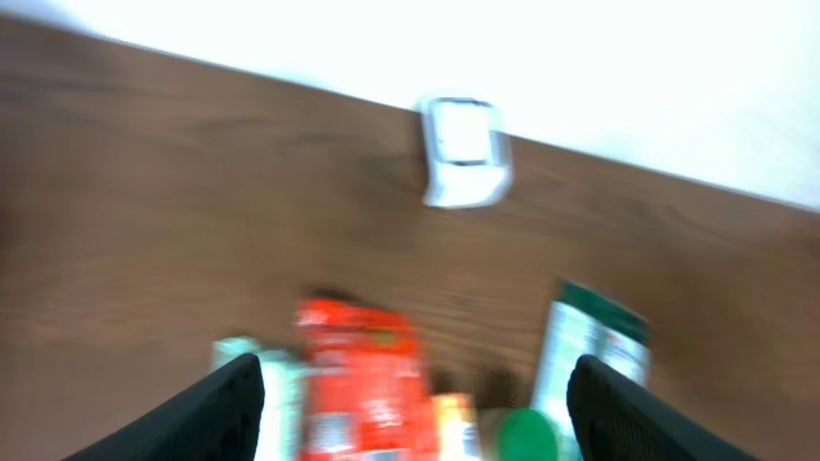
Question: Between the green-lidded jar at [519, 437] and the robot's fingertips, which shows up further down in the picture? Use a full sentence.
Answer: The green-lidded jar at [519, 437] is further down in the picture.

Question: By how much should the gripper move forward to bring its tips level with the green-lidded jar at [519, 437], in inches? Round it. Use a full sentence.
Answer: Projected onto the approach axis, the distance from the fingertips to the green-lidded jar at [519, 437] comes to 7 in.

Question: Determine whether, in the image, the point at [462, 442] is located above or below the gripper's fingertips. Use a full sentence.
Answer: In the image, the point at [462, 442] is below the gripper's fingertips.

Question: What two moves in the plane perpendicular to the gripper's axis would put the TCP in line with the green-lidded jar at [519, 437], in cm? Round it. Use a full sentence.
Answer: To center the green-lidded jar at [519, 437] on the tool axis, the gripper moves 10 cm right and 26 cm down.

